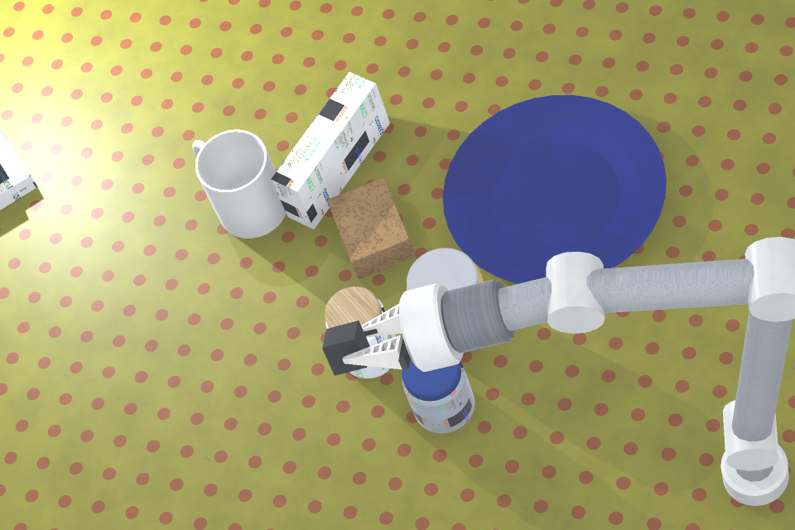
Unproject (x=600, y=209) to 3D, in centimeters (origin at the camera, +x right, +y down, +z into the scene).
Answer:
(24.0, -6.5, 257.6)

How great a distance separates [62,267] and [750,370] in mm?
948

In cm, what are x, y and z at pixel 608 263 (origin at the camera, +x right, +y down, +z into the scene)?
(24.3, -0.1, 252.1)

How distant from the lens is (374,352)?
209.7cm

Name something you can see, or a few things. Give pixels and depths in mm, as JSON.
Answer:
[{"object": "box", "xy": [371, 228], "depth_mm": 2578}, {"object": "plate", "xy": [553, 186], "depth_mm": 2604}]

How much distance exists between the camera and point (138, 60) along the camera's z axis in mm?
2824

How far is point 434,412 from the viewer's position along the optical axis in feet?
7.95

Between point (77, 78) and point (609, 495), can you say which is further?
point (77, 78)

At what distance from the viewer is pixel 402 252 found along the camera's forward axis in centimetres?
257.8

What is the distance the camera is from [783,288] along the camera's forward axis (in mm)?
1962

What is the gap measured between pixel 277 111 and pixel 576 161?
1.288 ft

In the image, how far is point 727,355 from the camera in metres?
2.46

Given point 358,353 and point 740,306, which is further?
point 740,306

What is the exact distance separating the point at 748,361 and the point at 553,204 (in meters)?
0.53

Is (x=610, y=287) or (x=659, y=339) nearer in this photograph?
(x=610, y=287)

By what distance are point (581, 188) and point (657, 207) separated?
101 millimetres

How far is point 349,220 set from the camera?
2589mm

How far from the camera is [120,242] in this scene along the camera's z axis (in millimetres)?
2688
